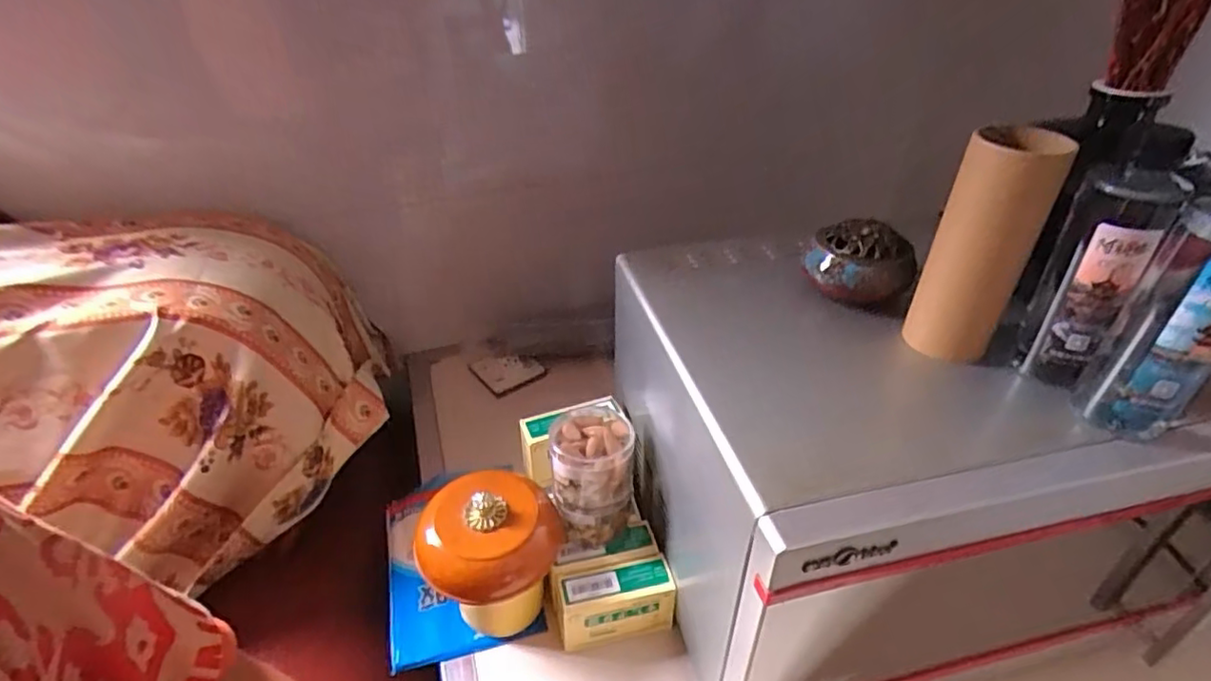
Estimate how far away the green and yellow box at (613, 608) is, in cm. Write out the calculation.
Opposite edges: (554, 615), (676, 589)
Real size ≈ 11.7 cm
Size in the image = √((676 − 554)² + (615 − 589)²) = 125 px
Focal length ≈ 620 px
Depth = focal length × real size ÷ size in the image = 620 × 11.7 ÷ 125 = 58.0 cm
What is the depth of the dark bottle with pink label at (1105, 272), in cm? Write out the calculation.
Opposite edges: (1154, 129), (1020, 372)
Real size ≈ 18.4 cm
Size in the image = √((1154 − 1020)² + (372 − 129)²) = 277 px
Depth = focal length × real size ÷ size in the image = 620 × 18.4 ÷ 277 = 41.2 cm
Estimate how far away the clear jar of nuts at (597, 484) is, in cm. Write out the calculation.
Opposite edges: (593, 404), (593, 546)
Real size ≈ 13.4 cm
Size in the image = 546 − 404 = 142 px
Depth = focal length × real size ÷ size in the image = 620 × 13.4 ÷ 142 = 58.5 cm
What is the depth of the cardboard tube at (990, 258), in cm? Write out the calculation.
Opposite edges: (1032, 126), (930, 356)
Real size ≈ 18.4 cm
Size in the image = √((1032 − 930)² + (356 − 126)²) = 252 px
Depth = focal length × real size ÷ size in the image = 620 × 18.4 ÷ 252 = 45.3 cm
